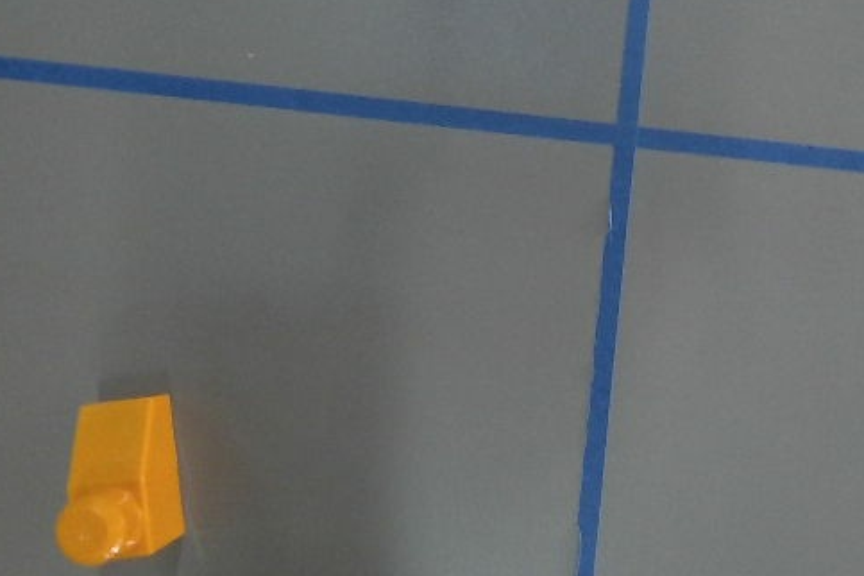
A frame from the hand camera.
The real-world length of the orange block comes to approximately 7 cm.
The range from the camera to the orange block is 32 cm.
